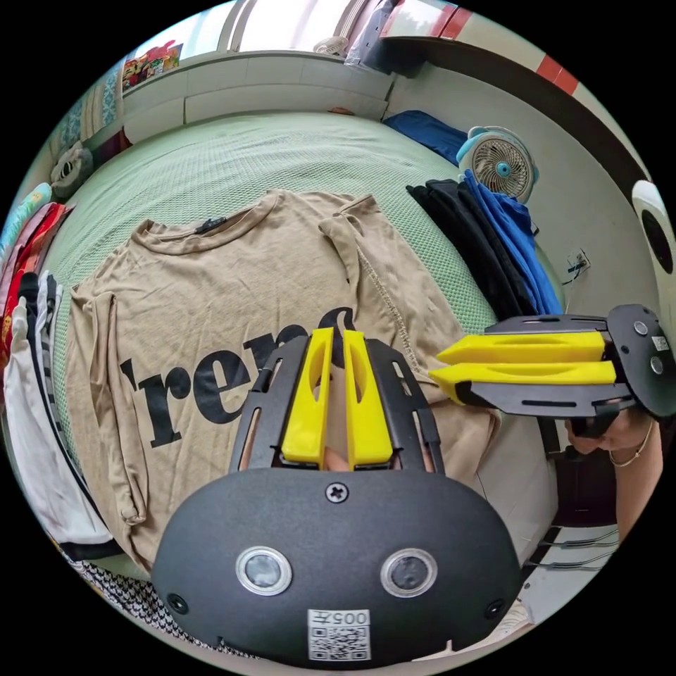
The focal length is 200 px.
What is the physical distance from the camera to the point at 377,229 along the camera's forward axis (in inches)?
10.48

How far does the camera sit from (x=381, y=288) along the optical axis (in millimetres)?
223

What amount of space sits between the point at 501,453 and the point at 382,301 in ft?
3.82

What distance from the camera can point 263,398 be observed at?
0.08m

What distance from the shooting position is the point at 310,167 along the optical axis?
0.31m

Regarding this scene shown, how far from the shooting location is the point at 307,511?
0.138ft

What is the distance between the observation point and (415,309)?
232 millimetres

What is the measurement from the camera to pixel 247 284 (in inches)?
7.83

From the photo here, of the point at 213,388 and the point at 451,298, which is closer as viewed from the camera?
the point at 213,388

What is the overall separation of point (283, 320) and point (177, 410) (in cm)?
14.1

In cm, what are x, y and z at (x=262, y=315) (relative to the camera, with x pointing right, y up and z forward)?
(-8.1, 2.8, 19.3)

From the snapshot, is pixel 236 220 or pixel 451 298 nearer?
pixel 236 220

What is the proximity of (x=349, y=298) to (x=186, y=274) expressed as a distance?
197mm

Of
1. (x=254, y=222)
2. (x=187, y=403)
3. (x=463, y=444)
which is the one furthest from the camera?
(x=254, y=222)

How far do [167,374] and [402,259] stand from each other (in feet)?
1.03

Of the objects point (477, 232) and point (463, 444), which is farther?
point (477, 232)

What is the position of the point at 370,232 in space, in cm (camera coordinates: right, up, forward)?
(4.3, 16.1, 26.1)

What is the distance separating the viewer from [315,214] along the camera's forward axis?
25.2cm

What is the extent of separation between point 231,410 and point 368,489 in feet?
0.51

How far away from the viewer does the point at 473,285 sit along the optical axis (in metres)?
0.28

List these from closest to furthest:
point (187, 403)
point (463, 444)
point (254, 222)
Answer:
point (187, 403) < point (463, 444) < point (254, 222)

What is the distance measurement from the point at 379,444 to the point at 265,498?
0.04 metres

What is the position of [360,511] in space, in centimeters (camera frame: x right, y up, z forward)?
(0.5, -4.6, 4.2)
